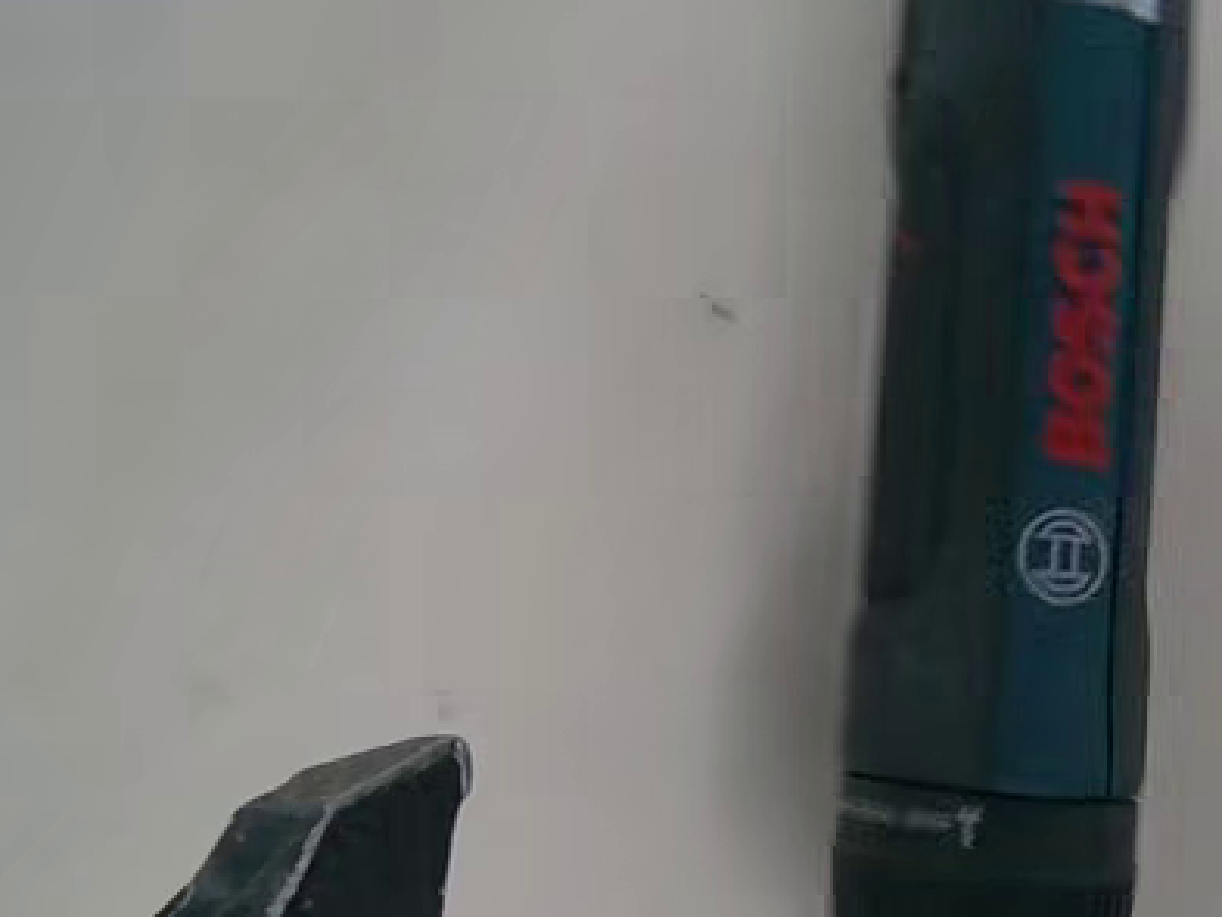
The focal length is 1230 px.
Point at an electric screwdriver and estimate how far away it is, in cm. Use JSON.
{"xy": [1012, 520], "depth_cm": 14.0}
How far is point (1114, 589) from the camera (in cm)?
14.1
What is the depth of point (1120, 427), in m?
0.142
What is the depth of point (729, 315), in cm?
17.2
